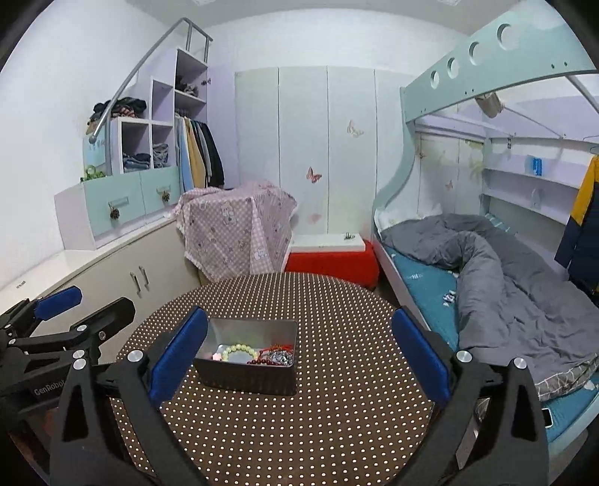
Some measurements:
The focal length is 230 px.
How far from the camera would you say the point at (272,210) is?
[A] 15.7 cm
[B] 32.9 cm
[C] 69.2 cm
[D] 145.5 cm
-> [D]
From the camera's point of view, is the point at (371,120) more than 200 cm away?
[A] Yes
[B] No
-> [B]
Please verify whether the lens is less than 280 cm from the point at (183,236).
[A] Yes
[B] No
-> [A]
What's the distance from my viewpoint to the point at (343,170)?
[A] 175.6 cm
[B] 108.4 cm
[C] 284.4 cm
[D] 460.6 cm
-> [A]
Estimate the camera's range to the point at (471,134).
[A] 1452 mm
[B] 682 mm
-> [A]
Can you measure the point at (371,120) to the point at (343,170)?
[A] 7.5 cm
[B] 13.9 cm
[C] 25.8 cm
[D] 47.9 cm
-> [D]
